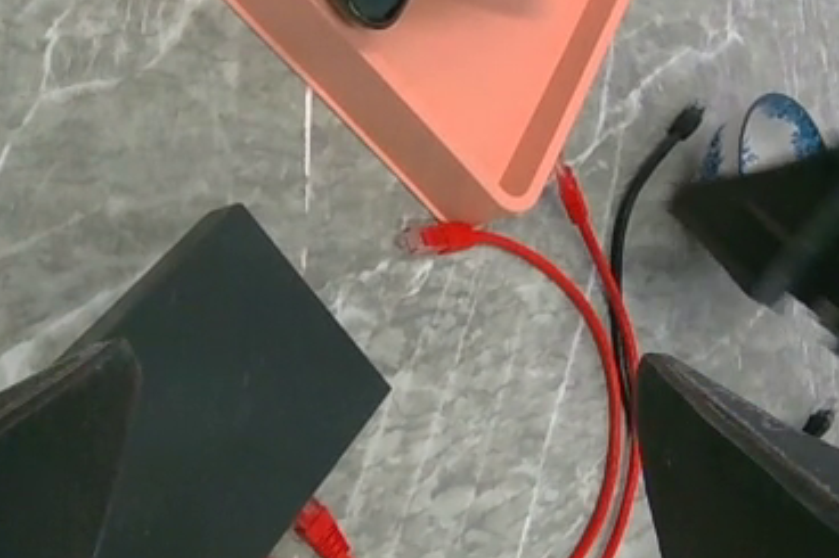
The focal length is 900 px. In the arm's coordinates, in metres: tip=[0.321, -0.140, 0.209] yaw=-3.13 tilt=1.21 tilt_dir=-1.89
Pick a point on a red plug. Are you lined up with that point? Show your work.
Red plug: at (315, 527)
Going straight down, the gripper lands at: (10, 400)
Offset right in the image ≈ 0.115 m
Offset up in the image ≈ -0.043 m
Image right, in the arm's axes = (cos(yaw), sin(yaw)) = (cos(-3.13), sin(-3.13)) = (-1.000, -0.012)
Image up, in the arm's axes = (-sin(yaw), cos(yaw)) = (0.012, -1.000)
Move = offset right × image right + offset up × image up = 0.115 × (-1.000, -0.012) + (-0.043) × (0.012, -1.000) = (-0.116, 0.042) m
Goal = tip + move = (0.321, -0.140) + (-0.116, 0.042) = (0.205, -0.098) m
Distance to move = √((-0.116)² + 0.042²) = 0.123 m
Lined up (within 0.02 m)? 0.123 ≥ 0.02, so no
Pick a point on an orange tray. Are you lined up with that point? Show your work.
Orange tray: at (461, 94)
Going straight down, the gripper lands at: (10, 400)
Offset right in the image ≈ 0.181 m
Offset up in the image ≈ 0.151 m
Image right, in the arm's axes = (cos(yaw), sin(yaw)) = (cos(-3.13), sin(-3.13)) = (-1.000, -0.012)
Image up, in the arm's axes = (-sin(yaw), cos(yaw)) = (0.012, -1.000)
Move = offset right × image right + offset up × image up = 0.181 × (-1.000, -0.012) + 0.151 × (0.012, -1.000) = (-0.179, -0.153) m
Goal = tip + move = (0.321, -0.140) + (-0.179, -0.153) = (0.142, -0.293) m
Distance to move = √((-0.179)² + (-0.153)²) = 0.235 m
Lined up (within 0.02 m)? 0.235 ≥ 0.02, so no
